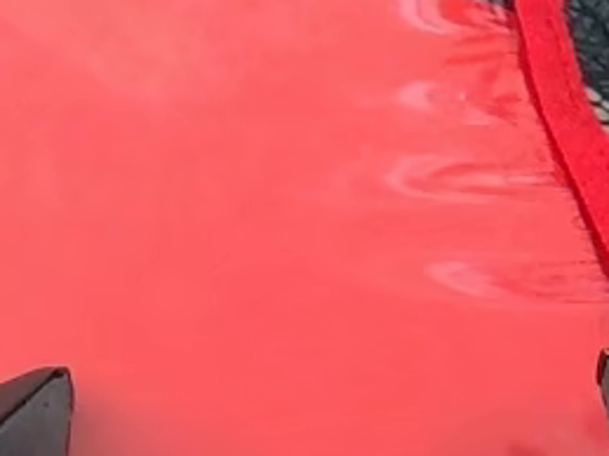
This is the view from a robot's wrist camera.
Q1. How far off is the spot at pixel (x=560, y=393) from whoever took this picture, in centimetres?
A1. 13.5

Q2. Check: the spot at pixel (x=182, y=436) nearer than 25 centimetres to camera?
A2. yes

Q3. Estimate, in the real 3D scene, the distance from the spot at pixel (x=560, y=393) to the spot at pixel (x=182, y=436). Answer in centimetres.
A3. 5.5

Q4. whether the spot at pixel (x=417, y=208) is farther from the viewer than the spot at pixel (x=5, y=407)
A4. yes

Q5. What's the 3D distance the spot at pixel (x=64, y=172) to the spot at pixel (x=422, y=236), in centimetres?
A5. 5.8

